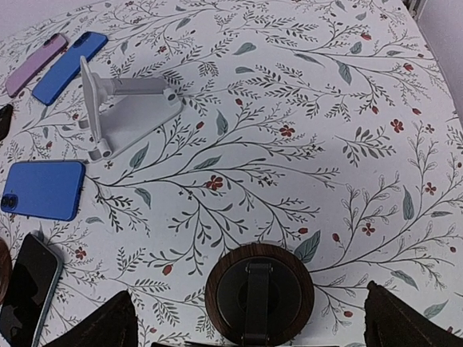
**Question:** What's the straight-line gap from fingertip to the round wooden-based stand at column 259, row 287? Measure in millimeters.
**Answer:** 108

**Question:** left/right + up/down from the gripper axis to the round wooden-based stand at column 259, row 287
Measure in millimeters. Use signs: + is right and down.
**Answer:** [8, 78]

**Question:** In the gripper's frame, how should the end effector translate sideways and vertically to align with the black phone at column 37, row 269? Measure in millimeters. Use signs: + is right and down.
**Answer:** [-232, 109]

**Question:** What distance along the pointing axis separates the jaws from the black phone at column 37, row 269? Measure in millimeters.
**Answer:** 94

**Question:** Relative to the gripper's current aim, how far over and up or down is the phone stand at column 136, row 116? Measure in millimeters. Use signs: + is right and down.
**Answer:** [-128, -16]

